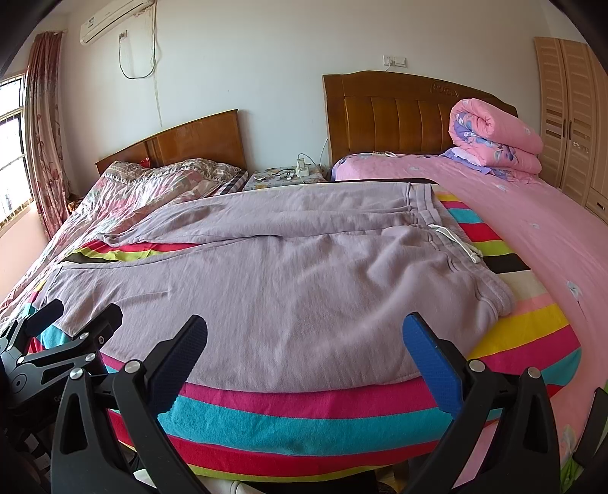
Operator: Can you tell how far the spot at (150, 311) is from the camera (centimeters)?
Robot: 28.5
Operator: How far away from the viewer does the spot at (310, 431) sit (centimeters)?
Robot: 15.7
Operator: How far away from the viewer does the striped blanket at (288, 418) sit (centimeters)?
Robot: 16.9
